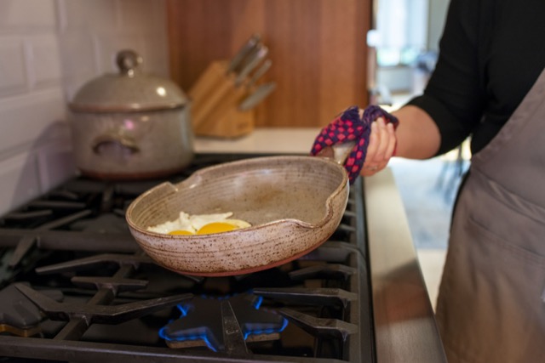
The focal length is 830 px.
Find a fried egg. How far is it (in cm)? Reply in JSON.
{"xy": [199, 224], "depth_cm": 114.2}
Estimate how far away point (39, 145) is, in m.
1.474
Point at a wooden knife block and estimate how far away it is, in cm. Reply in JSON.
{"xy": [220, 104], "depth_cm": 193.8}
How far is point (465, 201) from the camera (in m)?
1.356
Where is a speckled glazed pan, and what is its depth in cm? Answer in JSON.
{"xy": [252, 198], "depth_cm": 121.3}
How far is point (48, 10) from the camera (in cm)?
147.3
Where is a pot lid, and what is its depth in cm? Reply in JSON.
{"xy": [128, 89], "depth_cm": 143.4}
